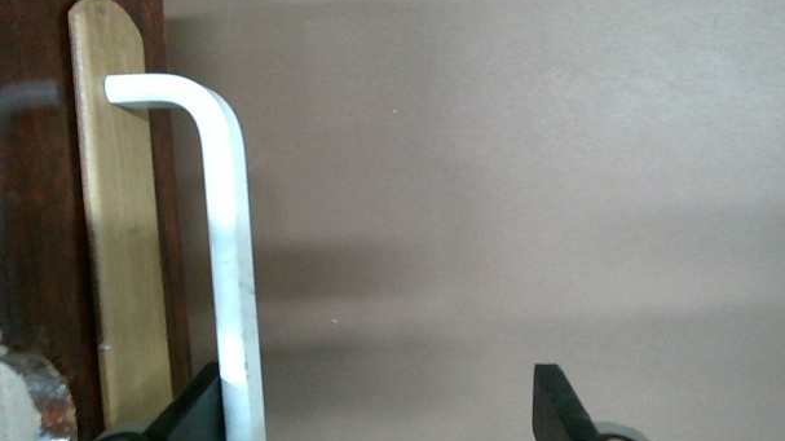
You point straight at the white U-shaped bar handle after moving 6.9cm to the left and 9.6cm up.
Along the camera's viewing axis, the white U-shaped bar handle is 13.6cm out.
